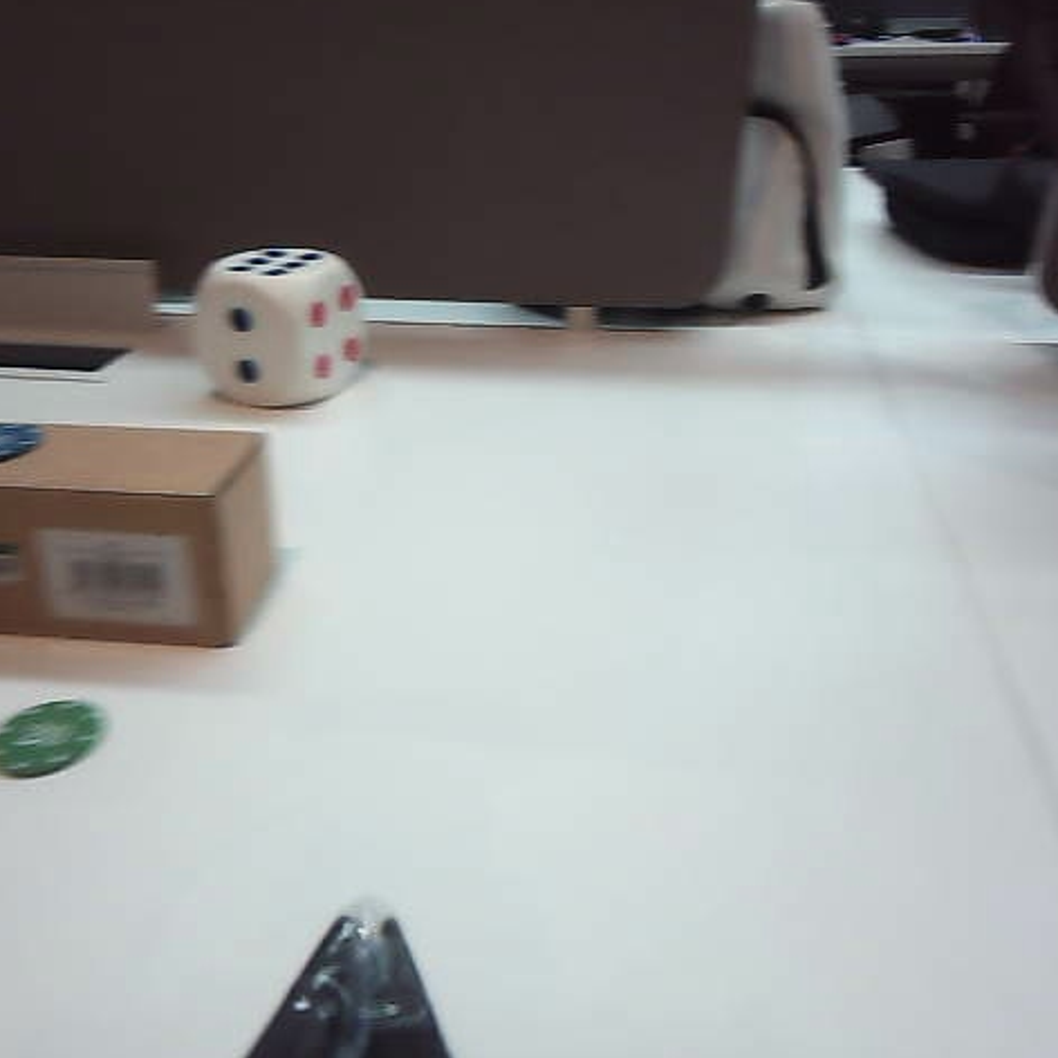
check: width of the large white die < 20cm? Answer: Yes
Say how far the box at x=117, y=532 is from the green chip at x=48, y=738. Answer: Approx. 8.0cm
